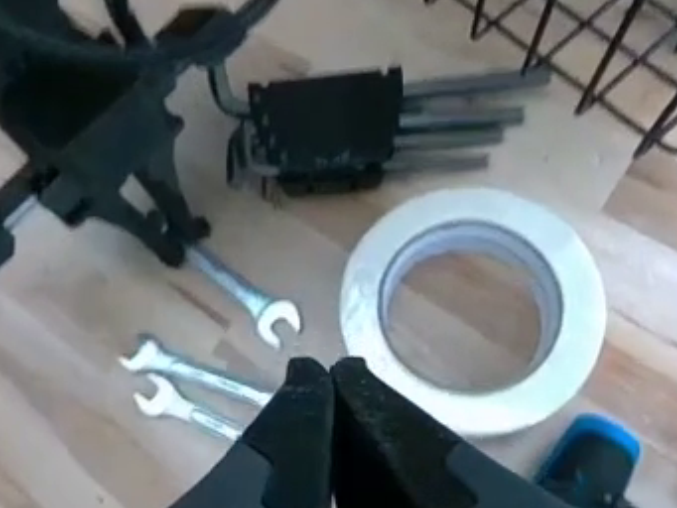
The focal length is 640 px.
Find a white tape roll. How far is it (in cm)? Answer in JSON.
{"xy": [459, 221], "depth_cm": 30.4}
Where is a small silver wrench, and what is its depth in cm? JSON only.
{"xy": [167, 403], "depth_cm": 34.2}
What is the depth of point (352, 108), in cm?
33.9
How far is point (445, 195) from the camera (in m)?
0.309
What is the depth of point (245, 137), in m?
0.354
